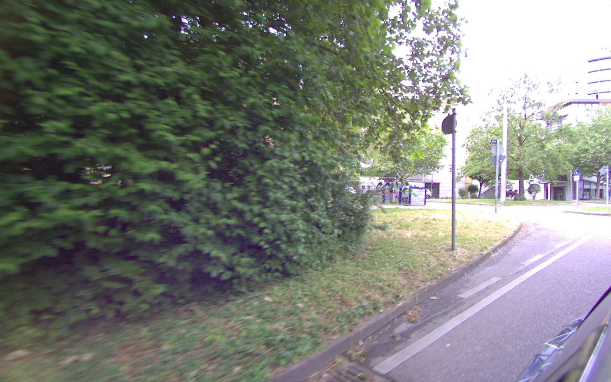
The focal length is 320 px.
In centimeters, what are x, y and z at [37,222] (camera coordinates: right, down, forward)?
(-185, 24, 222)

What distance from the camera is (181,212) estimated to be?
2843 millimetres

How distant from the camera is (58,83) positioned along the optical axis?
2151mm

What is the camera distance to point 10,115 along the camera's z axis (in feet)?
7.48

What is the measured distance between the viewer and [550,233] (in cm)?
1062

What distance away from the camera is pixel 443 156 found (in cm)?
5387

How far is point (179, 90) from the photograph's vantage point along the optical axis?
3.09 m

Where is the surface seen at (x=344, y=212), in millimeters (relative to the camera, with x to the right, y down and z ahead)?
(889, 494, 6461)

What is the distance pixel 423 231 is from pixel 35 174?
8.82 meters

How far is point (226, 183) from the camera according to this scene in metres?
3.78

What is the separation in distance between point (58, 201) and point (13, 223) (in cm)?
28

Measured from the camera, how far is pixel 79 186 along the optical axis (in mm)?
2458

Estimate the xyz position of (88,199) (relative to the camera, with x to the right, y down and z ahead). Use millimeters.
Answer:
(-1623, 90, 2410)

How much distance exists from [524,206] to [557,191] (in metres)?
39.7

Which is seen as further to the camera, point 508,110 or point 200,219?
point 508,110

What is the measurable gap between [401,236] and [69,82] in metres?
7.64

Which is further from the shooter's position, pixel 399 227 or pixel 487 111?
pixel 487 111

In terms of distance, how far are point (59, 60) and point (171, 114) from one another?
0.79 m

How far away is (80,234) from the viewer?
2.49 m

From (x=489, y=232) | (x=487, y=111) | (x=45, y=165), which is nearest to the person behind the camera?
(x=45, y=165)

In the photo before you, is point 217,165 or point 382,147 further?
point 382,147

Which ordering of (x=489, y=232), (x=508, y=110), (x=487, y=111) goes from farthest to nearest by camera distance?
(x=487, y=111) > (x=508, y=110) > (x=489, y=232)

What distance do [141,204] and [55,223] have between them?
57 centimetres
